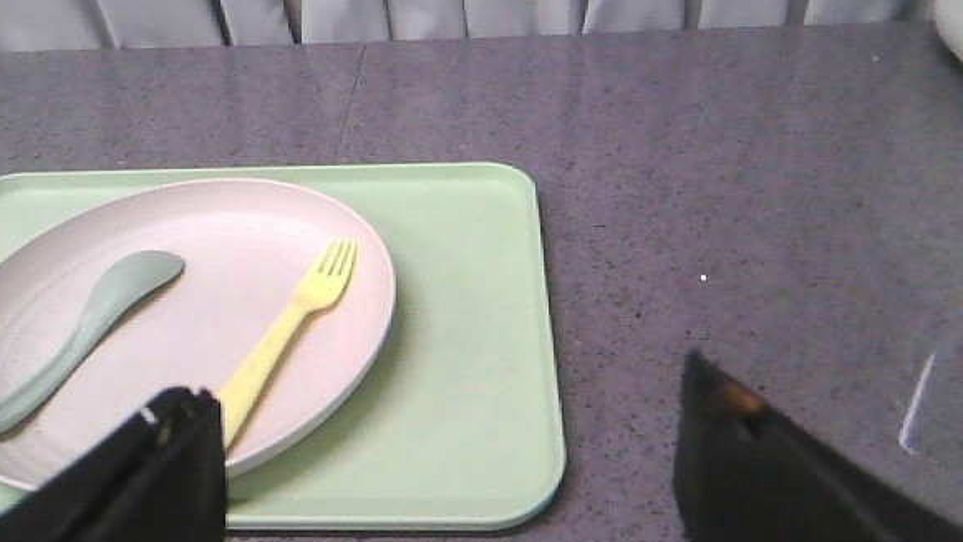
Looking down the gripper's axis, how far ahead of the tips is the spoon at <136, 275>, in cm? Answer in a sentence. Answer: The approach depth from the fingertips to the spoon at <136, 275> is about 31.3 cm.
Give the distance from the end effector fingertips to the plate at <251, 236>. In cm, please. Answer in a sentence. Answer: From the fingertips, the distance to the plate at <251, 236> comes to 38.9 cm.
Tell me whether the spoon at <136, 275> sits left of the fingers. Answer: yes
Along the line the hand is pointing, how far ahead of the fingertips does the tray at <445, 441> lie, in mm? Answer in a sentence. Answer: The remaining forward travel before the fingers are even with the tray at <445, 441> is 212 mm.
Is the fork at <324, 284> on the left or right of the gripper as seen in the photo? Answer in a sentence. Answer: Relative to the end effector, the fork at <324, 284> falls on the left.
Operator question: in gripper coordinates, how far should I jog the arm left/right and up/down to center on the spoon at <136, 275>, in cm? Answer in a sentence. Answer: Aligning the claw with the spoon at <136, 275> in the tool frame takes 16.6 cm to the left and 11.9 cm down.
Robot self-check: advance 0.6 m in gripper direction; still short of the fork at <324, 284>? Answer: no
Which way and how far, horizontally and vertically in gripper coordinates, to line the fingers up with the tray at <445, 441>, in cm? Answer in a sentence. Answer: The alignment correction needed for the tray at <445, 441> in the gripper frame is 0.3 cm to the right and 15.4 cm down.
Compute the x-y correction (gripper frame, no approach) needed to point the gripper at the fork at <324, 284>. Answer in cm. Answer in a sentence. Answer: To center the fork at <324, 284> on the tool axis, the gripper moves 6.2 cm to the left and 12.3 cm down.
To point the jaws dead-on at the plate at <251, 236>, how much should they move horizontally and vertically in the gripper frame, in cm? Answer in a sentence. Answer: Aligning the claw with the plate at <251, 236> in the gripper's frame takes 11.1 cm to the left and 11.2 cm down.
